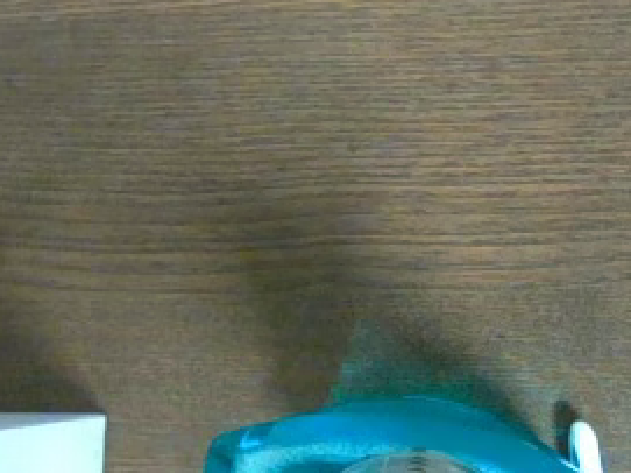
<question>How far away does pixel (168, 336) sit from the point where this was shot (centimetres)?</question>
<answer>It's about 26.8 cm away.</answer>
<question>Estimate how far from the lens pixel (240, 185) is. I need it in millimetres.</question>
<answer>I'd say 273 mm.</answer>
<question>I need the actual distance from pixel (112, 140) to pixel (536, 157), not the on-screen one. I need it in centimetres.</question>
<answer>Roughly 15.3 cm in a straight line.</answer>
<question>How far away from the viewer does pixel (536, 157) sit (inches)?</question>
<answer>About 10.1 in from the camera.</answer>
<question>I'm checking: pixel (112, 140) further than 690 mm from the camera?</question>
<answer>no</answer>
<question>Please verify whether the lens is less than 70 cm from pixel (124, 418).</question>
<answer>yes</answer>
